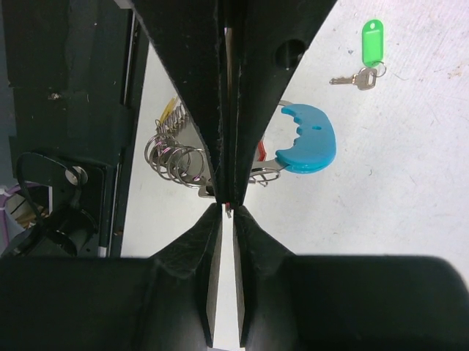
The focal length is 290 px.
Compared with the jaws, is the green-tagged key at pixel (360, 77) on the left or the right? right
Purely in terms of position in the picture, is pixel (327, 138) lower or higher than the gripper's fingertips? higher
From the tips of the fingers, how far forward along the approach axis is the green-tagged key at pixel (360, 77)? 8.7 inches
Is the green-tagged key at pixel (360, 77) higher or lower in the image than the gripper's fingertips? higher
